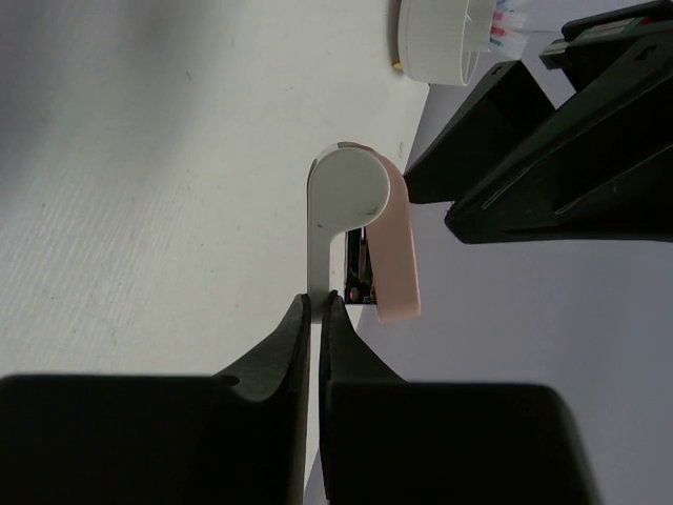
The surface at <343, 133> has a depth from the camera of 18.5in.
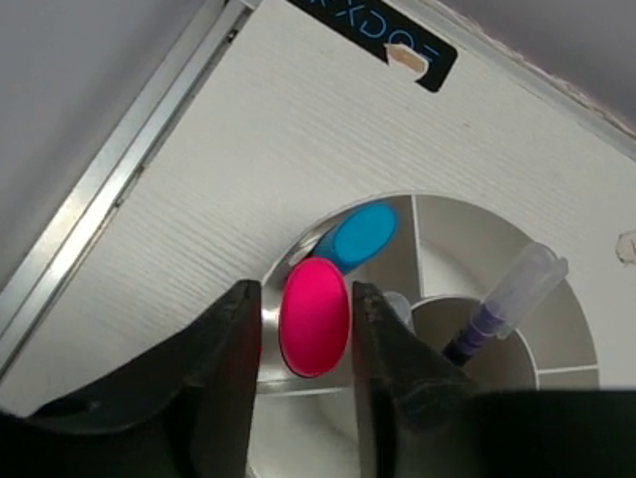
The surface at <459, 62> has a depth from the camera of 14.7in.
